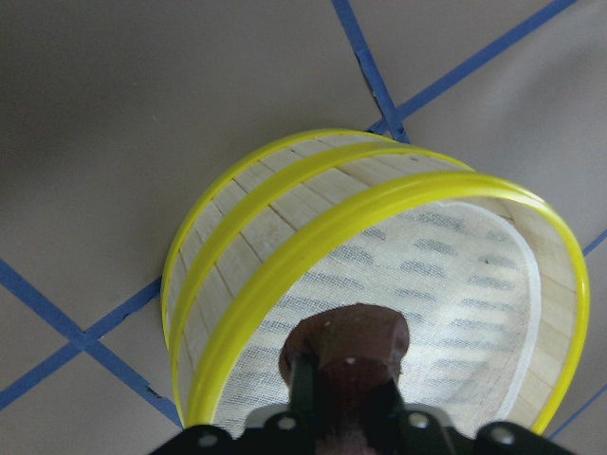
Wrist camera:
Question: Looking at this photo, what's the depth of pixel <238, 239>?
[A] 34.2 cm
[B] 19.2 cm
Answer: [B]

Question: What distance separates the dark reddish-brown bun at <349, 343> from the camera?
[A] 14.6 cm
[B] 38.6 cm
[C] 23.8 cm
Answer: [A]

Question: How far off is pixel <114, 136> from whoever took this picture?
[A] 23.2 cm
[B] 33.7 cm
[C] 48.9 cm
Answer: [A]

Question: Is pixel <160, 358> further away from the camera than pixel <207, 399>?
[A] Yes
[B] No
Answer: [A]

